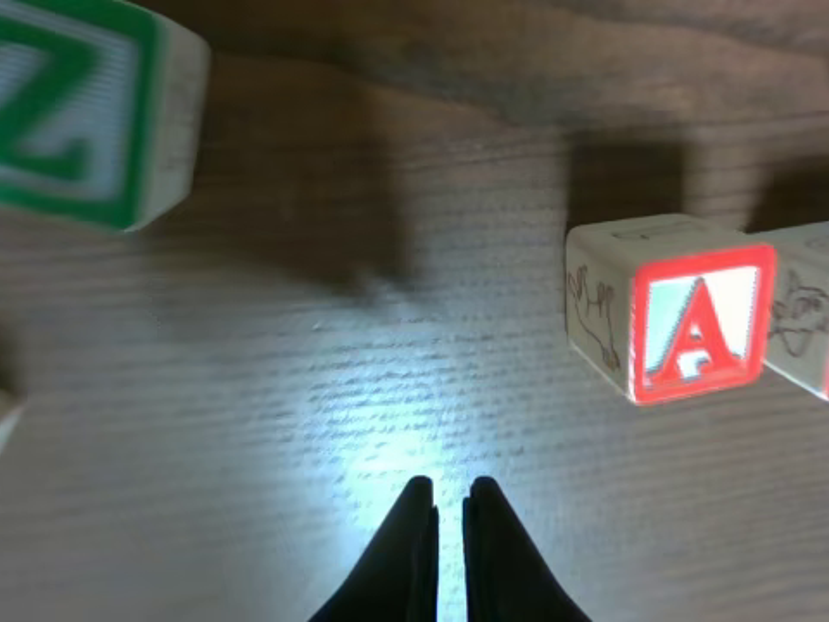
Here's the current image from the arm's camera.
Q1. Jaw opening for the cube near 670,275? Use centimeters. Roughly is fine.
A1. 4 centimetres

